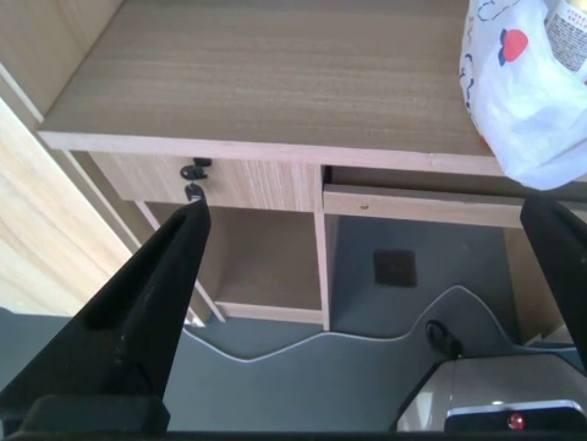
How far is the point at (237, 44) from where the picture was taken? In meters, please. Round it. 0.54 m
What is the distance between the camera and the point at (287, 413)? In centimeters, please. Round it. 92 cm
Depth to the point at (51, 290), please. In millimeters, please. 891 mm
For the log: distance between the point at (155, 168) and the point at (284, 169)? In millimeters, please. 161 mm
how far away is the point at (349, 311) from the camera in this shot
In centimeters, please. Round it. 104 cm
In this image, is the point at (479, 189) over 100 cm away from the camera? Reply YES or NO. NO
